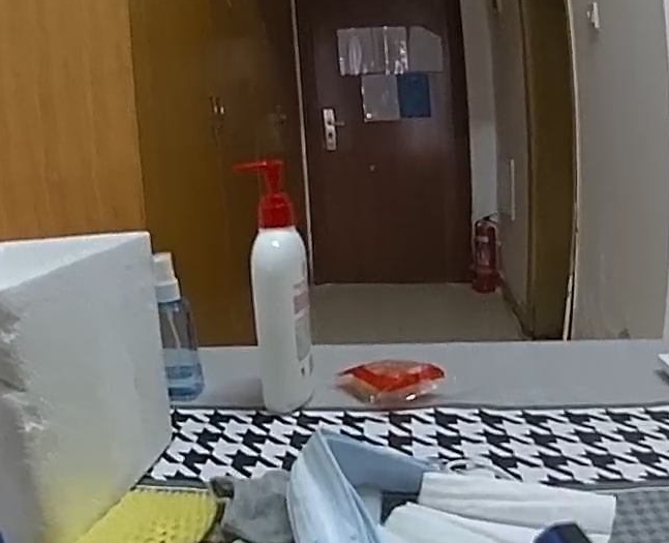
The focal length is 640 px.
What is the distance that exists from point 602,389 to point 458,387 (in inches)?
5.13

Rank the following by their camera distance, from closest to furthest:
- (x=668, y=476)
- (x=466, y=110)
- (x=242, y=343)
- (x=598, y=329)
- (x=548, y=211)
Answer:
(x=668, y=476)
(x=598, y=329)
(x=242, y=343)
(x=548, y=211)
(x=466, y=110)

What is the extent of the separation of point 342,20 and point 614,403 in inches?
146.38

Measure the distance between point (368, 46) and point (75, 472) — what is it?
3828mm

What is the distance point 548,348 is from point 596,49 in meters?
1.491

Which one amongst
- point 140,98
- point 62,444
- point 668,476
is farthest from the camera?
point 140,98

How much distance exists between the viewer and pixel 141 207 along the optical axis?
1548 millimetres

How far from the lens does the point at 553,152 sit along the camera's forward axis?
2.748m

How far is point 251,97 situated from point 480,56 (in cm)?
171.9

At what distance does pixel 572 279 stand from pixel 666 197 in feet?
2.925

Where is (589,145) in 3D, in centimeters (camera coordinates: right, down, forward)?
(82.7, -41.9, 191.1)

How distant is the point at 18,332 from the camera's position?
27.9cm

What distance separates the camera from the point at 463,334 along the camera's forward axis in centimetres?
303.5

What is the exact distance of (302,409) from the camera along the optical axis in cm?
51.0

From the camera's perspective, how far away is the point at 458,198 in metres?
3.947

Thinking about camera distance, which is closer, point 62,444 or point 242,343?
point 62,444

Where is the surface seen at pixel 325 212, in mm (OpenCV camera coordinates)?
(-57, -377, 4052)

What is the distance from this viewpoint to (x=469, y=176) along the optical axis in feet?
12.838

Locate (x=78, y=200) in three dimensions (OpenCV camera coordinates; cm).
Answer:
(-66.5, -19.9, 156.2)

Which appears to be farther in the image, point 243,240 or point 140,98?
point 243,240

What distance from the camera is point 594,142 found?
187.1 centimetres

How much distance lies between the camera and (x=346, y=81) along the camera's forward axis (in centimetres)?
387.0
